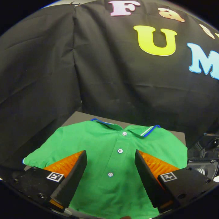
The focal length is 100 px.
more distant of the dark table @ 77,117 / the spot at 100,83:
the spot at 100,83
viewer distance to the spot at 147,67:
63 cm
proximity winner the spot at 174,102 vs the spot at 109,47:
the spot at 109,47
the spot at 165,84 or the spot at 81,143 in front:
the spot at 81,143
the spot at 65,78 depth from viewpoint:
65 cm
real distance the spot at 81,143 to the dark table @ 77,117:
18 cm
the spot at 147,67 to the spot at 65,78 straight line:
61 cm
